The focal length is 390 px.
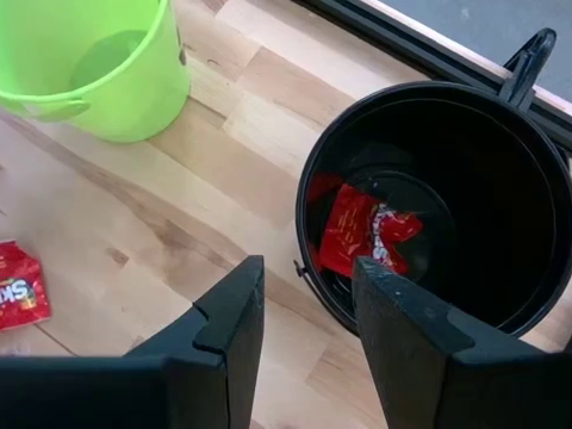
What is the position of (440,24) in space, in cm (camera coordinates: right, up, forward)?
(50.6, 62.4, 126.3)

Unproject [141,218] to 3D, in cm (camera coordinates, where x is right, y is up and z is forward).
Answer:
(-12.2, -0.3, 32.5)

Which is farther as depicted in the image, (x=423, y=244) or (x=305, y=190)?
(x=423, y=244)

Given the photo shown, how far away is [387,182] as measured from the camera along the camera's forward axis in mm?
318

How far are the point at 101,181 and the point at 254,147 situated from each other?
0.135 meters

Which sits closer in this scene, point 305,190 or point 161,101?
point 305,190

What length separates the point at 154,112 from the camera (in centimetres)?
29.9

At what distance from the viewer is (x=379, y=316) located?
3.29 inches

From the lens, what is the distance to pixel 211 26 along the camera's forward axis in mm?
354

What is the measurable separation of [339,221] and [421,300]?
225mm

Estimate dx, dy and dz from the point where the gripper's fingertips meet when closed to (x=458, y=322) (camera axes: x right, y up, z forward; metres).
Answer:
(0.021, -0.001, -0.042)

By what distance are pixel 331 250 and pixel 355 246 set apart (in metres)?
0.019

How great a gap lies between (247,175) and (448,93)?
17.0cm

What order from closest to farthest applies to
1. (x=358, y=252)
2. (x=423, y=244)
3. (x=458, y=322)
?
(x=458, y=322)
(x=358, y=252)
(x=423, y=244)

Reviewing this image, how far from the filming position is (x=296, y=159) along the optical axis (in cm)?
32.9

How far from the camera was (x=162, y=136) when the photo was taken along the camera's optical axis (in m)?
0.337

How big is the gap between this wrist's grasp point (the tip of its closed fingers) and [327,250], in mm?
177

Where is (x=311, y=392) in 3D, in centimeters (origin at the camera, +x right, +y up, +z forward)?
(1.9, -13.6, 29.6)

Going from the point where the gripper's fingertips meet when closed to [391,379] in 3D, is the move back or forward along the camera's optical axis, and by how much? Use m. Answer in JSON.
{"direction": "back", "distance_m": 0.029}

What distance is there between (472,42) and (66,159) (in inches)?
51.74

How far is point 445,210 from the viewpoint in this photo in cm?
31.2

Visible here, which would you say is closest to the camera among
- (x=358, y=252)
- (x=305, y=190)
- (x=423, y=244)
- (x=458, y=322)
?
(x=458, y=322)

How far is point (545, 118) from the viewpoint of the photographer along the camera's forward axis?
312mm

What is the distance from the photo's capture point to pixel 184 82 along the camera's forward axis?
1.049 feet

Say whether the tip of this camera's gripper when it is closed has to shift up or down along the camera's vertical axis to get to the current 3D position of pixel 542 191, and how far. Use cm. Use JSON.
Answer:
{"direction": "up", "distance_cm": 3.1}

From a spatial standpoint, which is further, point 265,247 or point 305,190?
point 265,247

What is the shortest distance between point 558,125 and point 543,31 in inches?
3.00
